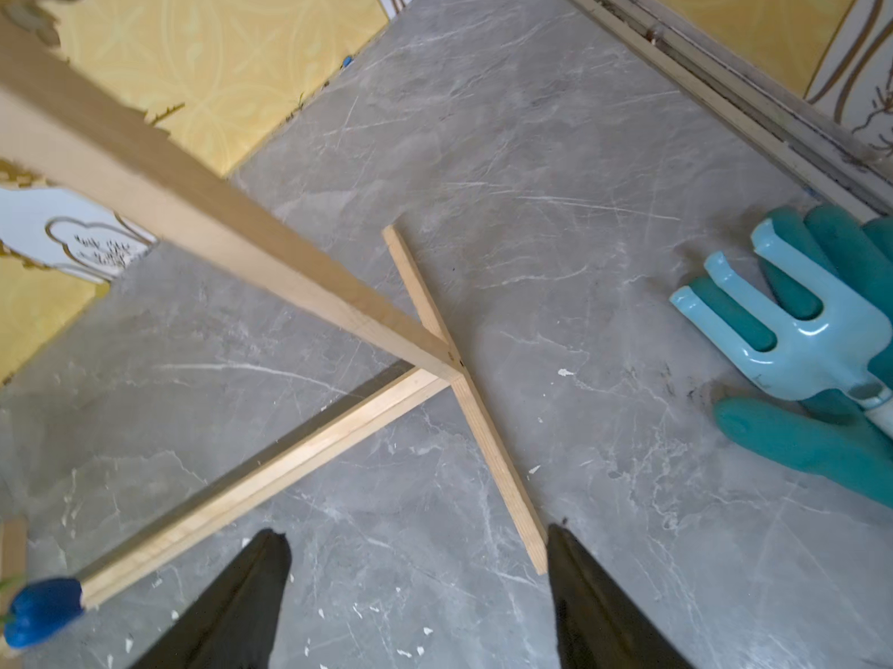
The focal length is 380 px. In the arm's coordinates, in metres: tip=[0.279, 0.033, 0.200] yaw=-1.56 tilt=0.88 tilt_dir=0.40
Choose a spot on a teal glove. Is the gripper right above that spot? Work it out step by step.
Teal glove: at (821, 441)
Where the gripper would land: (522, 503)
Gap right in the picture ≈ 0.153 m
Gap up in the picture ≈ 0.032 m
Picture right, in the arm's axes = (cos(yaw), sin(yaw)) = (cos(-1.56), sin(-1.56)) = (0.011, -1.000)
Picture up, in the arm's axes = (-sin(yaw), cos(yaw)) = (1.000, 0.011)
Move = gap right × picture right + gap up × picture up = 0.153 × (0.011, -1.000) + 0.032 × (1.000, 0.011) = (0.034, -0.153) m
New position = tip + move = (0.279, 0.033) + (0.034, -0.153) = (0.313, -0.120) m
Distance to move = √(0.034² + (-0.153)²) = 0.157 m
Lined up (within 0.02 m)? 0.157 ≥ 0.02, so no
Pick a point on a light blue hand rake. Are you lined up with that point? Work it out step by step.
Light blue hand rake: at (803, 336)
Where the gripper would land: (522, 503)
Gap right in the picture ≈ 0.165 m
Gap up in the picture ≈ 0.088 m
Picture right, in the arm's axes = (cos(yaw), sin(yaw)) = (cos(-1.56), sin(-1.56)) = (0.011, -1.000)
Picture up, in the arm's axes = (-sin(yaw), cos(yaw)) = (1.000, 0.011)
Move = gap right × picture right + gap up × picture up = 0.165 × (0.011, -1.000) + 0.088 × (1.000, 0.011) = (0.090, -0.164) m
New position = tip + move = (0.279, 0.033) + (0.090, -0.164) = (0.369, -0.131) m
Distance to move = √(0.090² + (-0.164)²) = 0.187 m
Lined up (within 0.02 m)? 0.187 ≥ 0.02, so no
